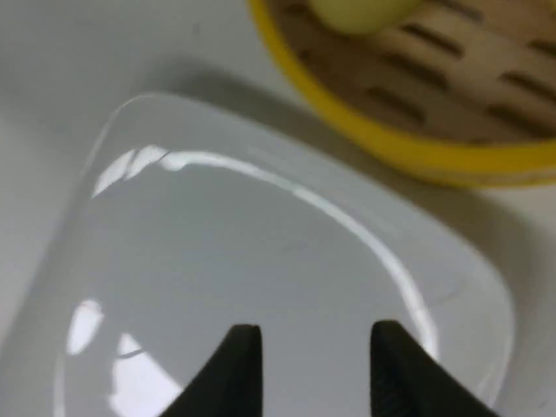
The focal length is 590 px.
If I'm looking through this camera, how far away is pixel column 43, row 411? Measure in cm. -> about 33.6 centimetres
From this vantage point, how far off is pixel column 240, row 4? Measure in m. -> about 0.322 metres
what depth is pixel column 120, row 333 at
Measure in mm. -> about 323 millimetres
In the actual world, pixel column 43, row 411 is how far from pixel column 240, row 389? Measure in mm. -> about 290 millimetres
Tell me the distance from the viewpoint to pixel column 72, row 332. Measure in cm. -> about 33.5 centimetres
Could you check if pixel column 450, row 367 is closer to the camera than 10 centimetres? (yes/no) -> no
